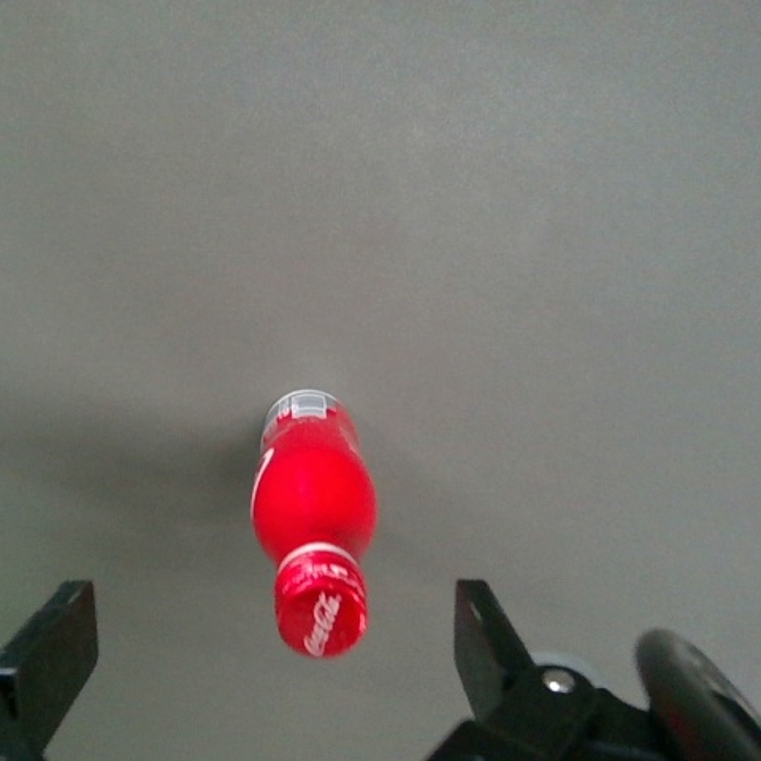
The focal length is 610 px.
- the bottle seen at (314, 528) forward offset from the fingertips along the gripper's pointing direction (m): 0.037
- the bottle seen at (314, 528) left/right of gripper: right
